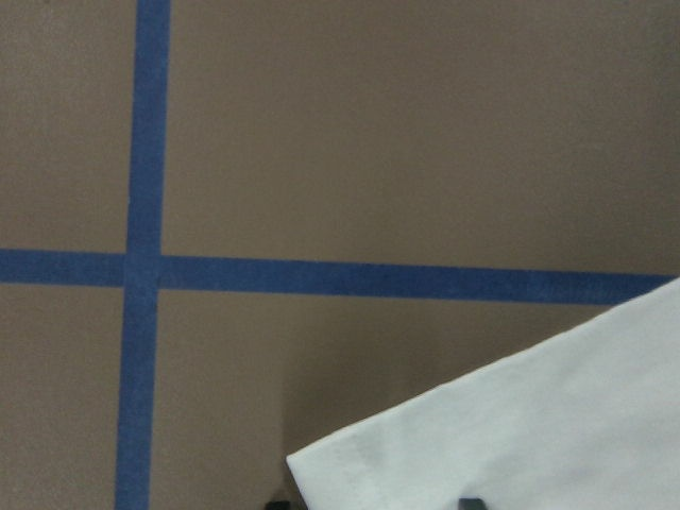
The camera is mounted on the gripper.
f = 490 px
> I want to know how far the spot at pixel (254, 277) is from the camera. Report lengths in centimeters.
It's roughly 14.6cm from the lens.
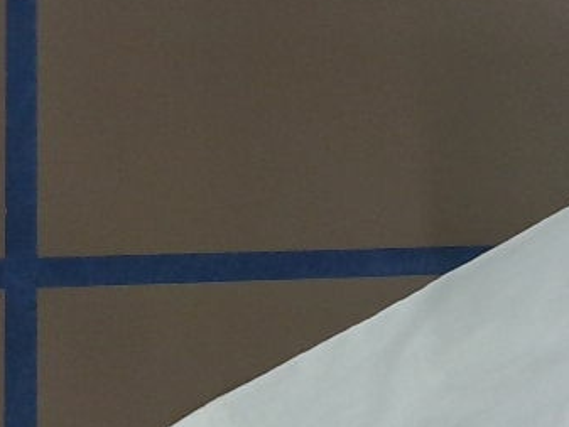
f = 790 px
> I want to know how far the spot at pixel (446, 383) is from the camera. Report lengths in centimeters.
It's roughly 26.4cm from the lens.
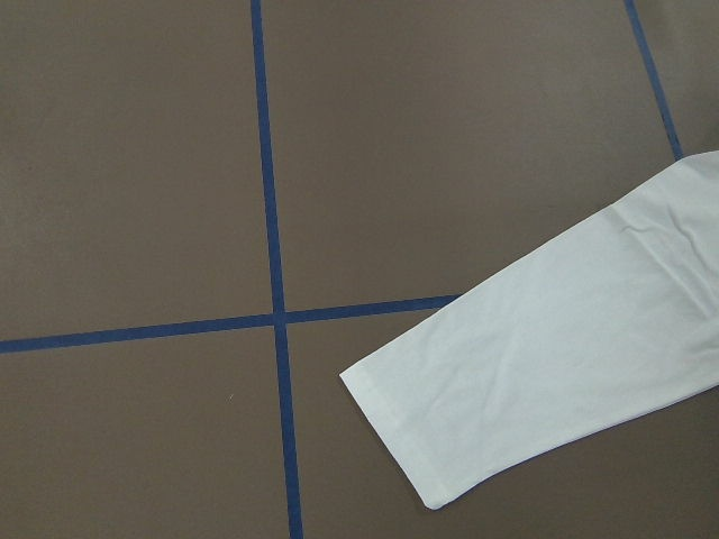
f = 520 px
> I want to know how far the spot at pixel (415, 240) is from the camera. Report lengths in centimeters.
It's roughly 46.8cm from the lens.
